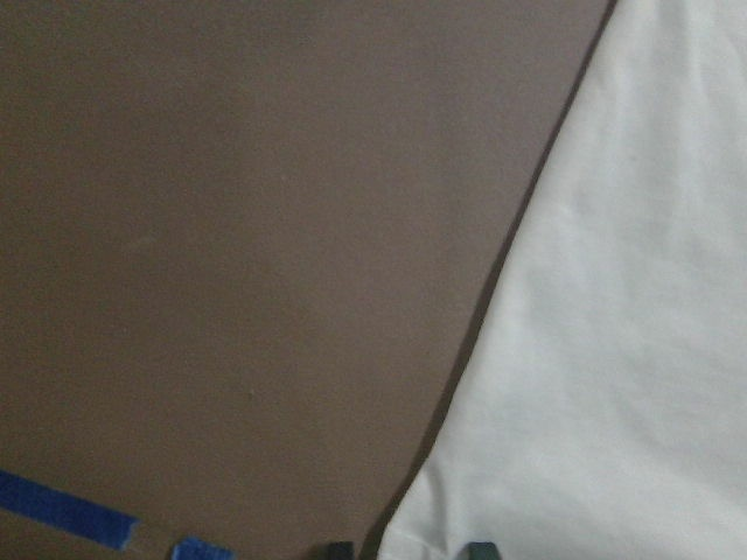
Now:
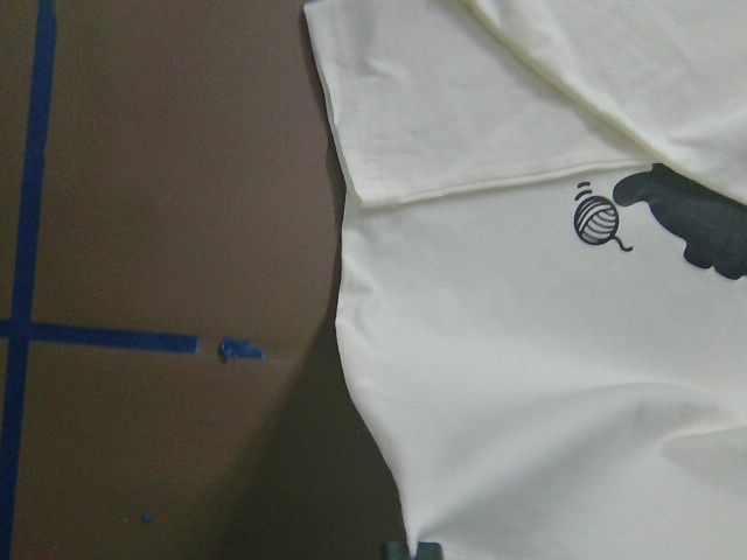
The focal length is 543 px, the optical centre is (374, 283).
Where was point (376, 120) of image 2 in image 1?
[584, 173]
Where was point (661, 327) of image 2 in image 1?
out of view
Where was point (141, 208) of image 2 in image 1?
[98, 244]
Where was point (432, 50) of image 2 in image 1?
[721, 64]
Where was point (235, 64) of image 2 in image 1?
[339, 17]
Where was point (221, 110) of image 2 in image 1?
[292, 94]
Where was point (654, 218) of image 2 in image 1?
out of view
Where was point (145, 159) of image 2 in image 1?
[129, 155]
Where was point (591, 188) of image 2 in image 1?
out of view
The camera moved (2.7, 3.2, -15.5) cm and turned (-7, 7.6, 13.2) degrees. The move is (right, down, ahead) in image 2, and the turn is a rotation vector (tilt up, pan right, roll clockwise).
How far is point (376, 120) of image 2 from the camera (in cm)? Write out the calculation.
In image 1: (584, 173)
Lens distortion: small
Corrected for the turn = (584, 173) rotated by (7, -7.6, -13.2) degrees = (474, 71)
Parallax in x = 474 - 376 = 98 px
Pixels from centre = 474 - 374 = 100 px
Depth = (focal length · move right - pixels from centre · move ahead) / parallax = (543 · 2.7 - 100 · (-15.5)) / 98 = (1466.1 - (-1550)) / 98 = 3016.1 / 98 = 30.8 cm
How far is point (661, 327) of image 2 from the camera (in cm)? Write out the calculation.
In image 1: out of view, so can't triangulate
Depth ≈ 34.5 cm
